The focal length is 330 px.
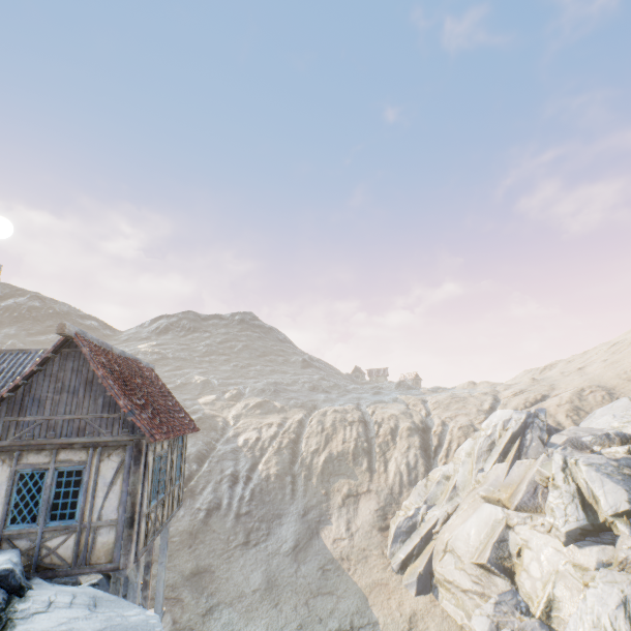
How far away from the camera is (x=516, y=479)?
24.1m

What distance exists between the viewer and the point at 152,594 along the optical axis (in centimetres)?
2228

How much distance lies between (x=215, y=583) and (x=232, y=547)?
323 cm

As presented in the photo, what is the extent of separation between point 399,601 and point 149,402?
21.6 meters

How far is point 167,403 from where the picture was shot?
44.5 feet

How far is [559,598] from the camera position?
16.8m

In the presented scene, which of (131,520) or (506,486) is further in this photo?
(506,486)

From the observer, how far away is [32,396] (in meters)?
8.83

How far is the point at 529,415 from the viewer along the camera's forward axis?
2732cm

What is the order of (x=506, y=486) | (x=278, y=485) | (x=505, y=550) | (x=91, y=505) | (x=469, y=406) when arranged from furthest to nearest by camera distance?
(x=469, y=406) > (x=278, y=485) > (x=506, y=486) > (x=505, y=550) > (x=91, y=505)

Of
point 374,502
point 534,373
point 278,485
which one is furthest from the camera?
point 534,373

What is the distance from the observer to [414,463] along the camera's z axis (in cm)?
3569

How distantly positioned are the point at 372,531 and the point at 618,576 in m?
16.9

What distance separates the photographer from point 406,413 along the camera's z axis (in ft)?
160

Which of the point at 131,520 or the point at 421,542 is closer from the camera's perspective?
the point at 131,520

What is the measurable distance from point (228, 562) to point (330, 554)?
8.02 metres

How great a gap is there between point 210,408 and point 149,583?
149 ft

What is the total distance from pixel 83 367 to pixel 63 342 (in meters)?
0.86

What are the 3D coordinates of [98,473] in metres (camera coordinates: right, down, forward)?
(-5.70, 4.17, 8.73)

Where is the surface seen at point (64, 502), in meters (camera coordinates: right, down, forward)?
(-6.37, 4.76, 8.43)

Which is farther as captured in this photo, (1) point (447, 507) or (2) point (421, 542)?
(1) point (447, 507)

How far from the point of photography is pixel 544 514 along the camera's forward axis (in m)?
20.6

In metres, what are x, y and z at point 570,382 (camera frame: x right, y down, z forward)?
(37.09, 9.82, 48.00)
